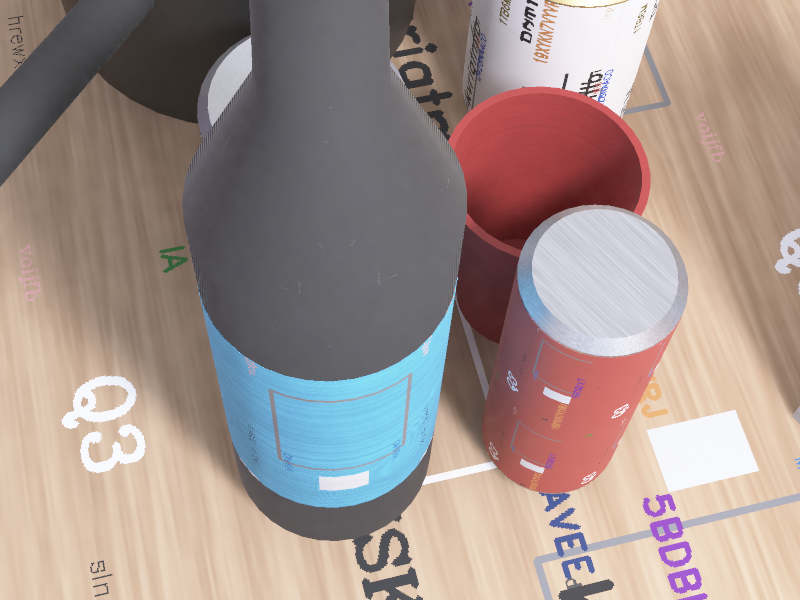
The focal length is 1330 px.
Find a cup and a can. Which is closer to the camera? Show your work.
Cup: at (534, 180), depth ≈ 52.9 cm
Can: at (580, 344), depth ≈ 39.8 cm
Compare the depths: 39.8 < 52.9
Closer to the camera: can
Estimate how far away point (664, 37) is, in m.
0.618
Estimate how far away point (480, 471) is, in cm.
51.8
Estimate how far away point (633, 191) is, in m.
0.481
